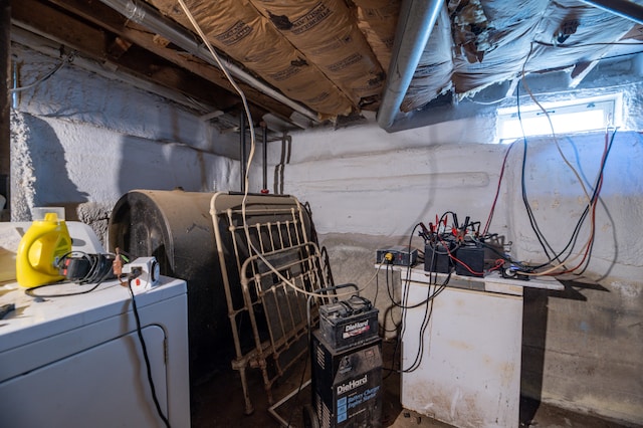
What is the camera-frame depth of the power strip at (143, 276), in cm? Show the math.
Edges: (121, 273), (159, 273)
Physical size parallel to the image plane ≈ 13.7 cm
Size in the image = 159 - 121 = 38 px
Focal length ≈ 250 px
Distance from the camera = focal length * physical size / size in the image = 250 * 13.7 / 38 = 90.1 cm
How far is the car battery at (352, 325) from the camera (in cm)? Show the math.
Edges: (319, 322), (378, 322)
Physical size parallel to the image plane ≈ 31.0 cm
Size in the image = 378 - 319 = 59 px
Distance from the camera = focal length * physical size / size in the image = 250 * 31.0 / 59 = 131.4 cm
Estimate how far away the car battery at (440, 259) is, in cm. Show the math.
Edges: (438, 241), (438, 273)
Physical size parallel to the image plane ≈ 18.1 cm
Size in the image = 273 - 241 = 32 px
Distance from the camera = focal length * physical size / size in the image = 250 * 18.1 / 32 = 141.4 cm
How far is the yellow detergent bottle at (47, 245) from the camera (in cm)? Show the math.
Edges: (45, 211), (45, 285)
Physical size parallel to the image plane ≈ 27.0 cm
Size in the image = 285 - 211 = 74 px
Distance from the camera = focal length * physical size / size in the image = 250 * 27.0 / 74 = 91.2 cm
